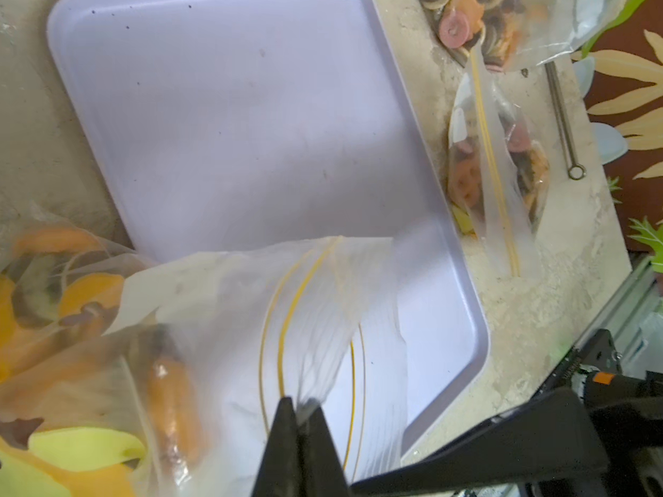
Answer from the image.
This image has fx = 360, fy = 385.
What distance separates the spot at pixel <627, 259> from the camera?
Seen from the camera, the spot at pixel <627, 259> lies at a depth of 60.9 centimeters.
What distance separates the spot at pixel <435, 361> from the camera?
Relative to the camera, the spot at pixel <435, 361> sits at a depth of 35.7 centimeters.
From this vantage point, how far off is the spot at pixel <331, 124>?
Along the camera's viewing axis, the spot at pixel <331, 124> is 30.3 centimeters out.
How far away does the spot at pixel <218, 32> sit from the point where this was shot?
Seen from the camera, the spot at pixel <218, 32> lies at a depth of 24.9 centimeters.
depth of the spot at pixel <512, 427>
Seen from the camera, the spot at pixel <512, 427> lies at a depth of 12.5 centimeters.
Camera-to-spot at pixel <0, 187> range?
From where the picture was taken, the spot at pixel <0, 187> is about 18.0 centimeters away.
What's the straight distance from the spot at pixel <627, 259> over to the spot at pixel <435, 361>?
As the crow flies, the spot at pixel <627, 259> to the spot at pixel <435, 361> is 44.9 centimeters.
What is the depth value of the spot at pixel <555, 285>?
The estimated depth of the spot at pixel <555, 285> from the camera is 48.7 centimeters.
